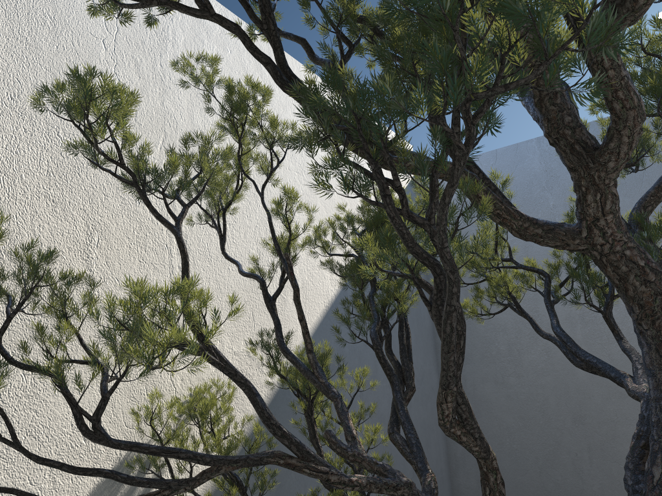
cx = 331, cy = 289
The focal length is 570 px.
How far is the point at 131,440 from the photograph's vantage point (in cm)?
208

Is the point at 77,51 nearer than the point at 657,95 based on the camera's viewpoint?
No

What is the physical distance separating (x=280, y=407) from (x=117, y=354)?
147 cm

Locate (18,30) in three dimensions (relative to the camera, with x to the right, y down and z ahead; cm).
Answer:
(-108, -89, 197)

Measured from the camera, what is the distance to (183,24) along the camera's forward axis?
8.83ft

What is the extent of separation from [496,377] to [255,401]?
131 inches

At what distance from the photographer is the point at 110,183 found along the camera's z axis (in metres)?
2.19

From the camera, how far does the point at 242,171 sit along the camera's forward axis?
6.71 ft

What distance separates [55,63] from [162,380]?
1.24 meters

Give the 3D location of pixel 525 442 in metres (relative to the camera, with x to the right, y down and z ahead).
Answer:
(1.43, 1.13, 4.20)

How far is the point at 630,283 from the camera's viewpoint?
53.4 inches

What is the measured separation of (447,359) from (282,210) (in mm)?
994

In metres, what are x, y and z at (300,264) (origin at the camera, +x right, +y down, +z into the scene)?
(-0.17, -0.14, 3.19)

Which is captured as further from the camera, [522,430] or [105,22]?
[522,430]

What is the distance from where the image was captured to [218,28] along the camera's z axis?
2910mm

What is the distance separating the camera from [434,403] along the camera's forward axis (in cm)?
445

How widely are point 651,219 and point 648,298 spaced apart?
9.82 ft

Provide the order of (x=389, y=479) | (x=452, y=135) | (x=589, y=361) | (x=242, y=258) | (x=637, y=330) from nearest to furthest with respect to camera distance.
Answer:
(x=452, y=135) < (x=637, y=330) < (x=389, y=479) < (x=589, y=361) < (x=242, y=258)

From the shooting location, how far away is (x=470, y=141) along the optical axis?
85 centimetres

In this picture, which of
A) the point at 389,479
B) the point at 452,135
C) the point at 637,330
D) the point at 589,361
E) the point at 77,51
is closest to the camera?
the point at 452,135

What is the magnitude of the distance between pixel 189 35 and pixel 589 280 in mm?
2106

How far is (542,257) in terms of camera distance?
168 inches

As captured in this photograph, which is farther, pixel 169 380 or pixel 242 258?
pixel 242 258
